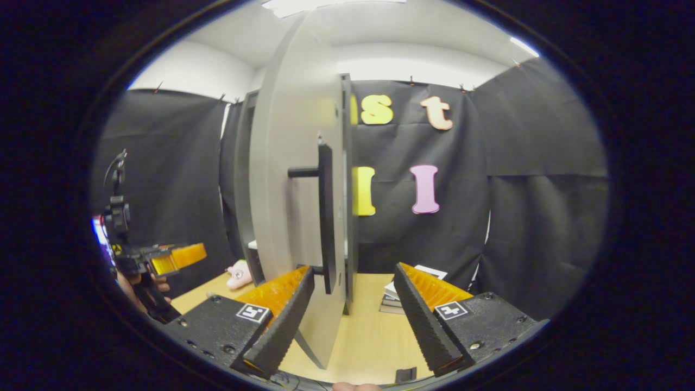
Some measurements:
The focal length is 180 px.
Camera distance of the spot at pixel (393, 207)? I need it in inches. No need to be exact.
31 in.
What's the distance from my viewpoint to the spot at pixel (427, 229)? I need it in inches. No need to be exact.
31 in.
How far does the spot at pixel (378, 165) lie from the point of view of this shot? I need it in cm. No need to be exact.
85 cm.
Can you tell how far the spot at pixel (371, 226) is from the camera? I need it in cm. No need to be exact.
79 cm.
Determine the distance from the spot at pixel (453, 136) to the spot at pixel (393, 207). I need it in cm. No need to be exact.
61 cm.
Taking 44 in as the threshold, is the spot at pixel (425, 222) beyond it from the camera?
No.
